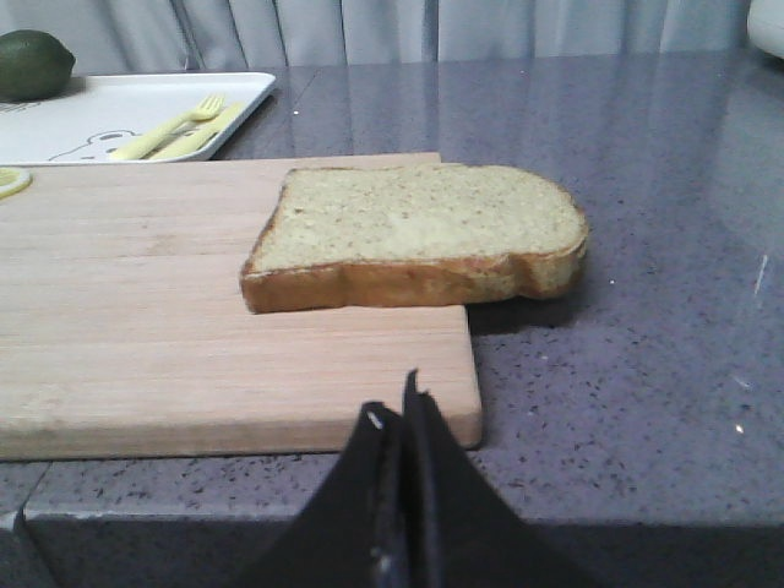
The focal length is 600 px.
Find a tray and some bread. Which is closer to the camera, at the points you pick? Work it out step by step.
Tray: at (69, 129), depth ≈ 52.2 cm
Bread: at (425, 233), depth ≈ 25.7 cm
Comparison: 25.7 < 52.2
Closer: bread
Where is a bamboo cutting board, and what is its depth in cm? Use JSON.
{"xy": [135, 352], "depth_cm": 22.4}
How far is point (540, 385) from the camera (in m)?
0.221
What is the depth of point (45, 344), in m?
0.230
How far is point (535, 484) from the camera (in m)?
0.183
